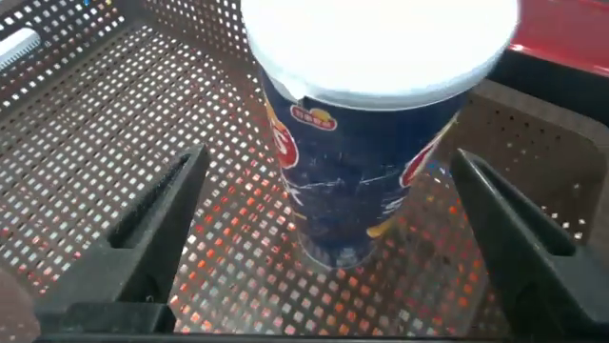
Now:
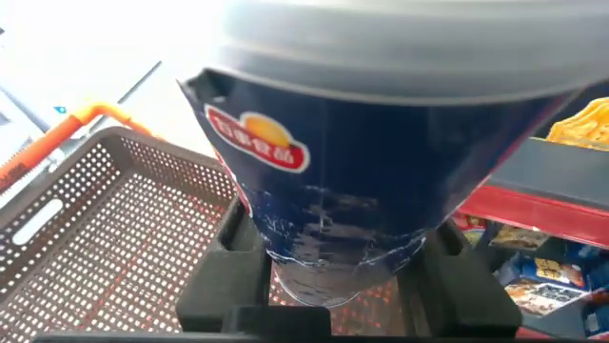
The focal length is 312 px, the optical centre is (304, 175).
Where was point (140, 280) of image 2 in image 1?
[134, 152]
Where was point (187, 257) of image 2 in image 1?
[201, 133]
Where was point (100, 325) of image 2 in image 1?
[75, 199]
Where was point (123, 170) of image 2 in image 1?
[129, 18]
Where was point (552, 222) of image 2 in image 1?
out of view
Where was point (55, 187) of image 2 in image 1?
[28, 10]
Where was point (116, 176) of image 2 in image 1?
[119, 23]
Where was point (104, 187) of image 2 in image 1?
[101, 33]
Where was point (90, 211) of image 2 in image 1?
[81, 62]
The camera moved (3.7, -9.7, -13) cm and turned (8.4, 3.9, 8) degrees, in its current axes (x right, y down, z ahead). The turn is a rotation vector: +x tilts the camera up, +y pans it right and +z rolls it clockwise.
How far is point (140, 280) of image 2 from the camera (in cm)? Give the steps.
In image 1: (134, 152)
Lens distortion: small
With the camera's turn undone = (134, 152) rotated by (-8.4, -3.9, -8) degrees = (106, 224)
Parallax in y = 224 - 280 = -56 px
Pixels from centre = 224 - 175 = 49 px
Depth = (focal length * move down - pixels from centre * move ahead) / parallax = (312 * (-9.7) - 49 * (-13)) / (-56) = (-3026.4 - (-637)) / (-56) = -2389.4 / (-56) = 42.7 cm
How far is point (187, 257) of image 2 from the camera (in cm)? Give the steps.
In image 1: (201, 133)
Lens distortion: small
With the camera's turn undone = (201, 133) rotated by (-8.4, -3.9, -8) degrees = (176, 195)
Parallax in y = 195 - 257 = -62 px
Pixels from centre = 195 - 175 = 20 px
Depth = (focal length * move down - pixels from centre * move ahead) / parallax = (312 * (-9.7) - 20 * (-13)) / (-62) = (-3026.4 - (-260)) / (-62) = -2766.4 / (-62) = 44.6 cm
